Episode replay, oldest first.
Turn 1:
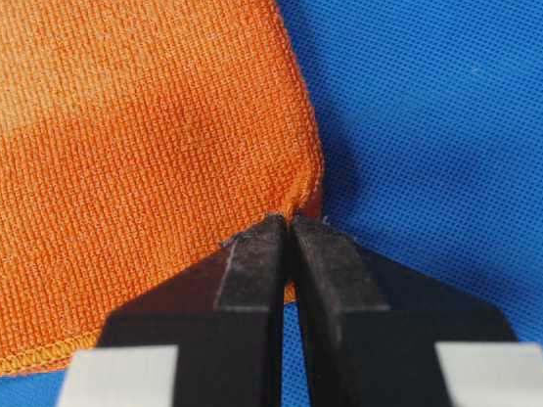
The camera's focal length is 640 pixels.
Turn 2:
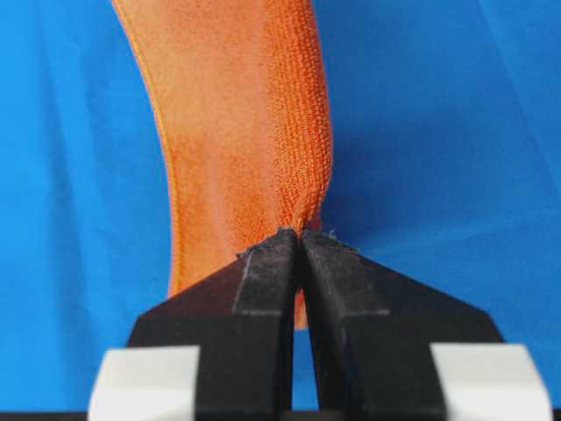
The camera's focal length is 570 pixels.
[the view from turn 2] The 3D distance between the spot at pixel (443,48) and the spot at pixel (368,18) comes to 51 mm.
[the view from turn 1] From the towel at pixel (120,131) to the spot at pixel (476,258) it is 108 mm.
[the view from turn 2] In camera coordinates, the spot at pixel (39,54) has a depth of 379 mm.
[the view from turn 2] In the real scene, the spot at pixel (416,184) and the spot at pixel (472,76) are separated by 79 mm, point to point.
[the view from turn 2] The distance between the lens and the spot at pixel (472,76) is 346 mm.
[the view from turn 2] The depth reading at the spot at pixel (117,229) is 337 mm.
